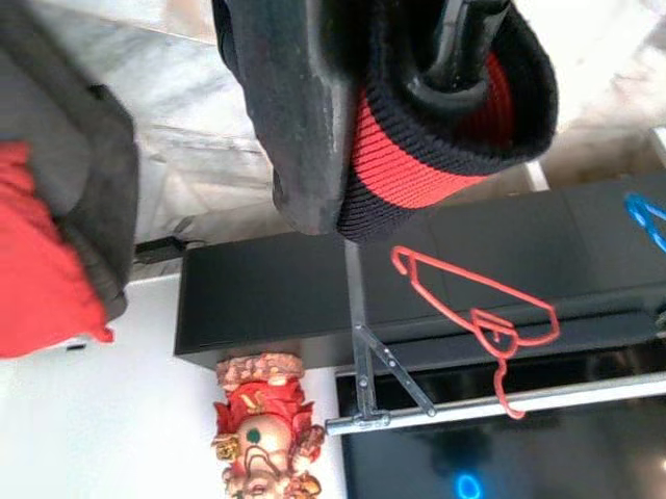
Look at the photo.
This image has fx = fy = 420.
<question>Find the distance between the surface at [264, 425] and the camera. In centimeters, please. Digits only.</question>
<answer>92.7</answer>
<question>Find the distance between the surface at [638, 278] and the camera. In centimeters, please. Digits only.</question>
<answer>85.3</answer>
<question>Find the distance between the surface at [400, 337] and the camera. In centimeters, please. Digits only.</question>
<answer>98.8</answer>
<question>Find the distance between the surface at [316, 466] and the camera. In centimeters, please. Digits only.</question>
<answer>107.0</answer>
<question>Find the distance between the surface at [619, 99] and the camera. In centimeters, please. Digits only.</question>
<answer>99.2</answer>
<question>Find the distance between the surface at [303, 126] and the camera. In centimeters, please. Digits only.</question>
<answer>6.3</answer>
